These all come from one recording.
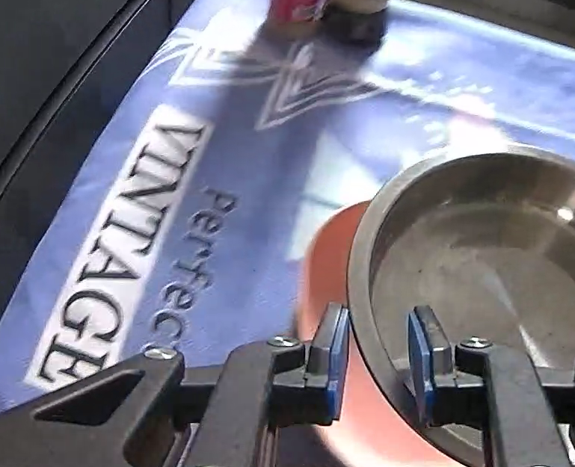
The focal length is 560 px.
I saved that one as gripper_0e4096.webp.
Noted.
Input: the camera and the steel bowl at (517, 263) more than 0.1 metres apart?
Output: yes
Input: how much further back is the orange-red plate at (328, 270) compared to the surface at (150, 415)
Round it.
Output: The gap is 0.15 metres.
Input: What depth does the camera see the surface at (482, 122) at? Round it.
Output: It's 0.34 metres away.
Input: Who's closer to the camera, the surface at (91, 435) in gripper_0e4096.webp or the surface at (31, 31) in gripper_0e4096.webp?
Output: The surface at (91, 435) in gripper_0e4096.webp is closer to the camera.
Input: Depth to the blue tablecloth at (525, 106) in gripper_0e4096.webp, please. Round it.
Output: 0.36 metres.
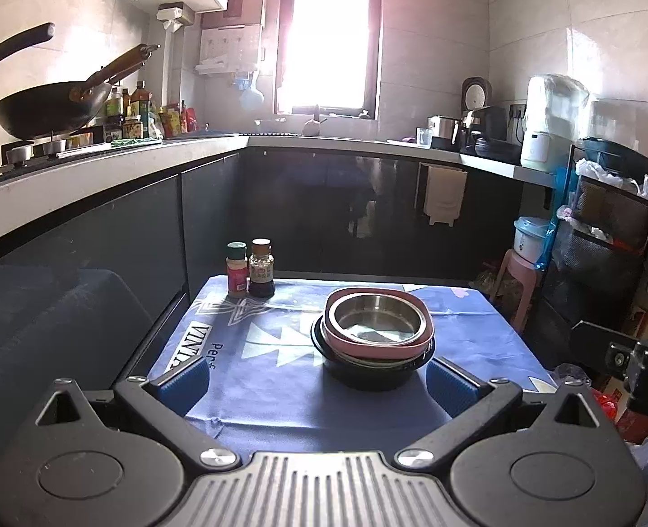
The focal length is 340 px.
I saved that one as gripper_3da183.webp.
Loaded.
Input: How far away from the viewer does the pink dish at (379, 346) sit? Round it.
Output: Roughly 0.37 metres from the viewpoint.
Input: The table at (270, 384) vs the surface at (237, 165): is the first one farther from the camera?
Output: no
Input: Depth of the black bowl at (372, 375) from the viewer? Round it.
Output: Roughly 0.38 metres from the viewpoint.
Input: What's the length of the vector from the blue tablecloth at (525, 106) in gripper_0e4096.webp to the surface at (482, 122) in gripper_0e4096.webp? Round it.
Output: The distance is about 0.04 metres.
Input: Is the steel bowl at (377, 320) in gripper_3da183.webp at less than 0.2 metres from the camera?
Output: no
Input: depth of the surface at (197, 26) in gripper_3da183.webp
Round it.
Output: Around 1.50 metres.
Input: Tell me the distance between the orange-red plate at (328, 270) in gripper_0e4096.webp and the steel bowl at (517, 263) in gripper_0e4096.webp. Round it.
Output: Close to 0.08 metres.
